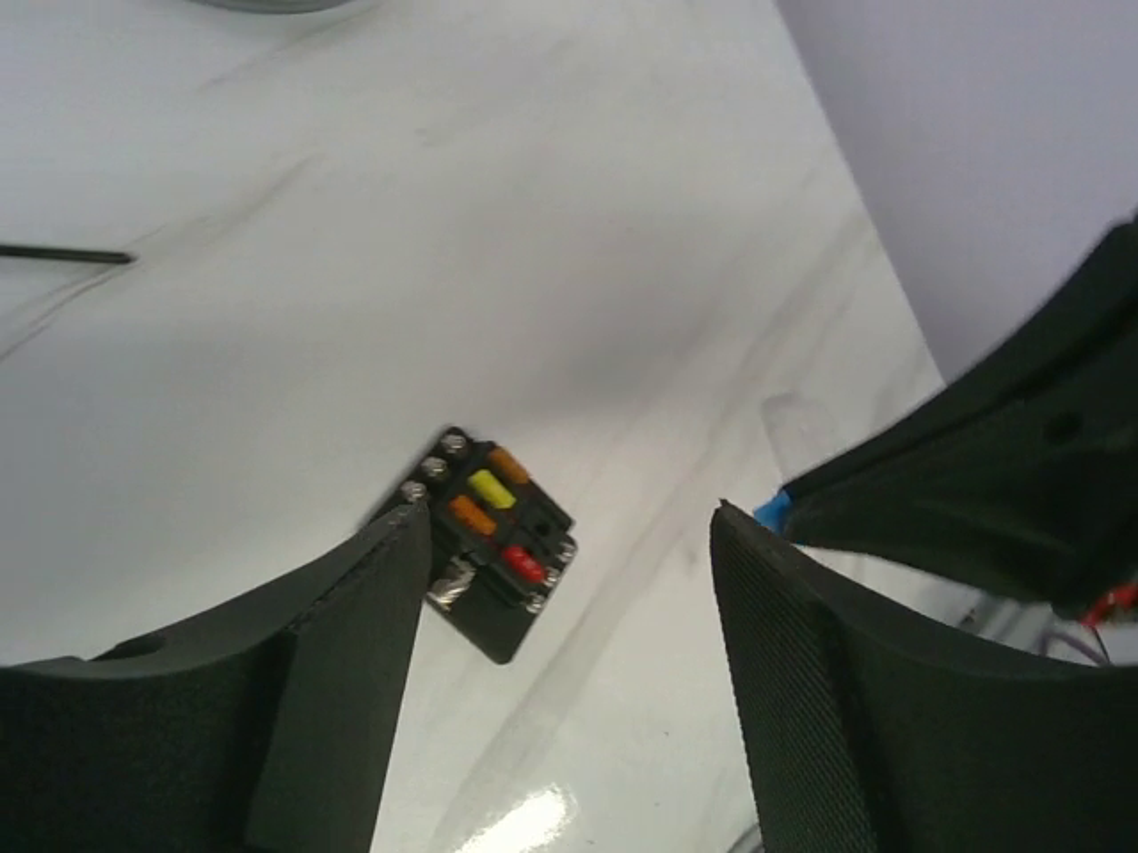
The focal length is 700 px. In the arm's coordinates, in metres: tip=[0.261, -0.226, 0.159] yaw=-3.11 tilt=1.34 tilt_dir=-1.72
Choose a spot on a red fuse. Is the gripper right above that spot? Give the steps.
Red fuse: pixel (520, 560)
Spot straight below the gripper: (312, 601)
Gap right in the picture: about 0.074 m
Gap up in the picture: about 0.020 m
Picture right, in the arm's axes = (cos(yaw), sin(yaw)) = (cos(-3.11), sin(-3.11)) = (-1.000, -0.032)
Picture up, in the arm's axes = (-sin(yaw), cos(yaw)) = (0.032, -1.000)
Move = gap right * picture right + gap up * picture up = 0.074 * (-1.000, -0.032) + 0.020 * (0.032, -1.000) = (-0.073, -0.022) m
Goal = tip + move = (0.261, -0.226) + (-0.073, -0.022) = (0.188, -0.248) m
Length of the move = sqrt((-0.073)^2 + (-0.022)^2) = 0.076 m
Lined up (within 0.02 m)? 0.076 >= 0.02, so no
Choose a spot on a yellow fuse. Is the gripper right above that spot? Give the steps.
Yellow fuse: pixel (484, 480)
Spot straight below the gripper: (312, 601)
Gap right in the picture: about 0.055 m
Gap up in the picture: about 0.050 m
Picture right, in the arm's axes = (cos(yaw), sin(yaw)) = (cos(-3.11), sin(-3.11)) = (-1.000, -0.032)
Picture up, in the arm's axes = (-sin(yaw), cos(yaw)) = (0.032, -1.000)
Move = gap right * picture right + gap up * picture up = 0.055 * (-1.000, -0.032) + 0.050 * (0.032, -1.000) = (-0.053, -0.052) m
Goal = tip + move = (0.261, -0.226) + (-0.053, -0.052) = (0.208, -0.278) m
Length of the move = sqrt((-0.053)^2 + (-0.052)^2) = 0.074 m
Lined up (within 0.02 m)? 0.074 >= 0.02, so no
